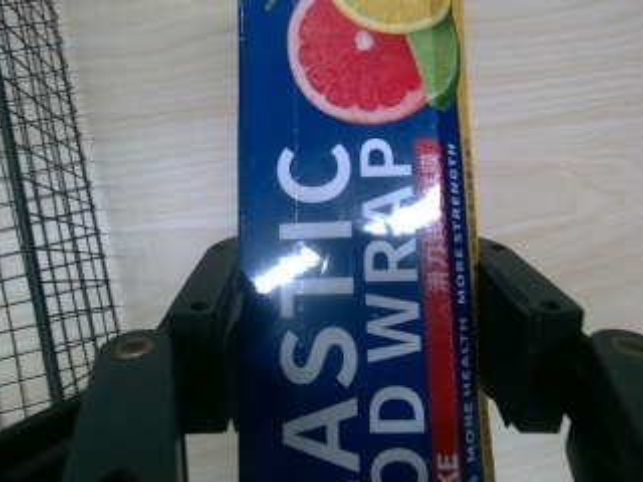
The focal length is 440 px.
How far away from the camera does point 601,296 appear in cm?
25.7

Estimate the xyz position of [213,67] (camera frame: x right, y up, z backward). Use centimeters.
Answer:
(-5.9, 9.6, -23.9)

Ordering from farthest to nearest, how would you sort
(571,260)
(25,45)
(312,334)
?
(571,260), (25,45), (312,334)

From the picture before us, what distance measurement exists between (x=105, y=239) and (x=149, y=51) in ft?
0.35

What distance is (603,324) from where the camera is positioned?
0.26m

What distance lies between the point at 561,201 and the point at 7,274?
308 millimetres

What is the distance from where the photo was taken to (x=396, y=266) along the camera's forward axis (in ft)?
0.23

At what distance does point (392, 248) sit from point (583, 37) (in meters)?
0.27

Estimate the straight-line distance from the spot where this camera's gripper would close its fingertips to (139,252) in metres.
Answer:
0.15

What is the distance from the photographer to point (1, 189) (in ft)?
0.72

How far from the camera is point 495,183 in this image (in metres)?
0.25

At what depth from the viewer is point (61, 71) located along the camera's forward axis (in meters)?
0.23

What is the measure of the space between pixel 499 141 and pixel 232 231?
16.2 cm

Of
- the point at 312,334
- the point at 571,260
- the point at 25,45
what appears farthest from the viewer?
the point at 571,260

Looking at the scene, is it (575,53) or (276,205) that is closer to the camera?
(276,205)

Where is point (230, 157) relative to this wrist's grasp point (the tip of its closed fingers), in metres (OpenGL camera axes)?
(-0.057, 0.053, -0.123)

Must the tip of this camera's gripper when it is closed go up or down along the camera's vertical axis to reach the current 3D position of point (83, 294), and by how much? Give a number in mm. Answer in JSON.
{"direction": "down", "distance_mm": 20}

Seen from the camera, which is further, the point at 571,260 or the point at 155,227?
the point at 571,260

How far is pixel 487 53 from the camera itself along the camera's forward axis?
25.9cm

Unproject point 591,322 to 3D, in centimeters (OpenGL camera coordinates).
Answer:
(15.7, -4.7, -25.5)

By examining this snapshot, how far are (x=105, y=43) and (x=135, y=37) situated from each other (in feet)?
0.05

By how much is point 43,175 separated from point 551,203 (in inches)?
11.14

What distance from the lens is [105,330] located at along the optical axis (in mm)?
223

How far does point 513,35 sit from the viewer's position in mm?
261

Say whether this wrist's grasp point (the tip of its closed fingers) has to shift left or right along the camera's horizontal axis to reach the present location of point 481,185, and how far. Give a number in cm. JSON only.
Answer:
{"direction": "right", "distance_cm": 8.5}

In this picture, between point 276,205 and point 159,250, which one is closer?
point 276,205

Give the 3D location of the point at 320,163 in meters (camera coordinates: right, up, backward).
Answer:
(0.000, 0.013, -0.074)
